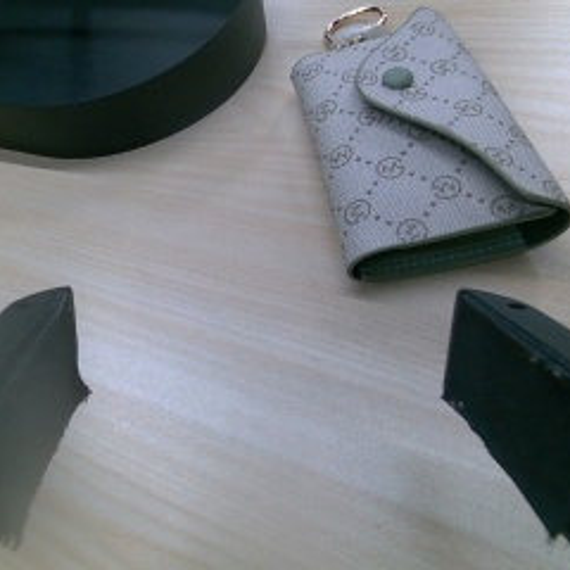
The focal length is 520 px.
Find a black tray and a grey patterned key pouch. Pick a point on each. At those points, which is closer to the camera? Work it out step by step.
Black tray: at (58, 77), depth ≈ 27.3 cm
Grey patterned key pouch: at (445, 193), depth ≈ 15.5 cm
Depths: 15.5 < 27.3
Closer: grey patterned key pouch
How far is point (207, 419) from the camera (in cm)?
15.5
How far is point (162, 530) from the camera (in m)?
0.14
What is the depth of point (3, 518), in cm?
7.0
